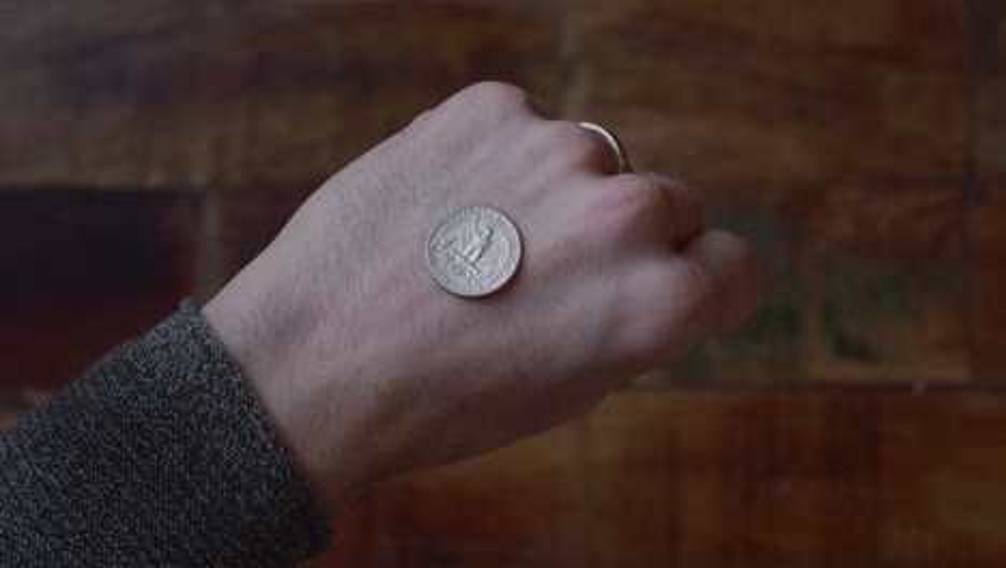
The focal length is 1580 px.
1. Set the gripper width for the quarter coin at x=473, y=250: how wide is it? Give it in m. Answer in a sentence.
The real-world width of the quarter coin at x=473, y=250 is close to 0.024 m.
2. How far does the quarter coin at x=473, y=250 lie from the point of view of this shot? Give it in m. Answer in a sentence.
Judging by eye, the quarter coin at x=473, y=250 is 0.396 m from the camera.
